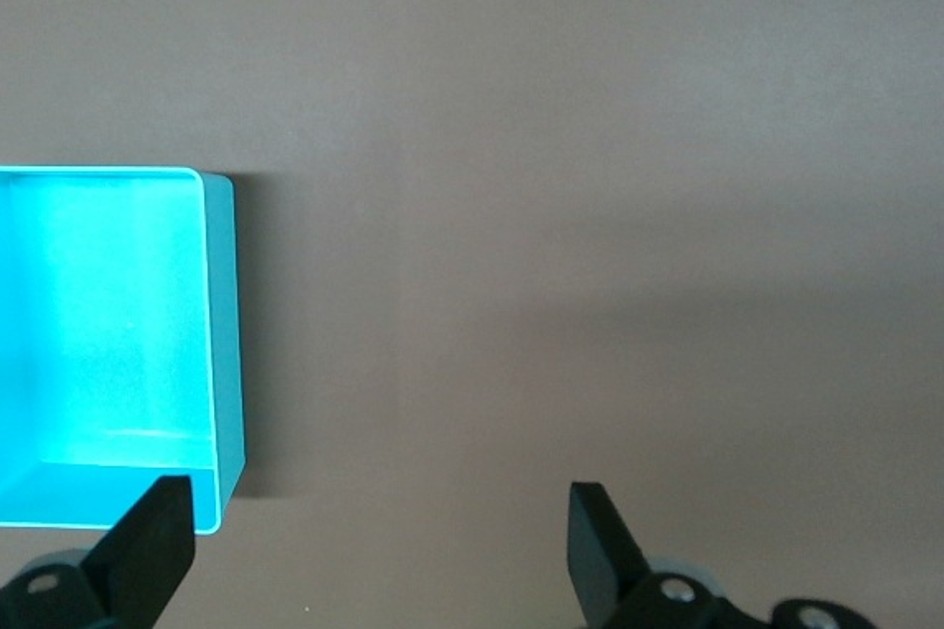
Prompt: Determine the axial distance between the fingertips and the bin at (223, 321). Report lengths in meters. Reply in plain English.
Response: The remaining forward travel before the fingers are even with the bin at (223, 321) is 0.416 m.

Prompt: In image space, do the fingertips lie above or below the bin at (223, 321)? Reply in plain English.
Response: In the image, the fingertips are below the bin at (223, 321).

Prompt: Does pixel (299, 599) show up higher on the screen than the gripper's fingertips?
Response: No.

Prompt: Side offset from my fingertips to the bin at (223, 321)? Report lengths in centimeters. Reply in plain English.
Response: Measured left/right from the fingertips, the bin at (223, 321) sits 17.1 cm left.

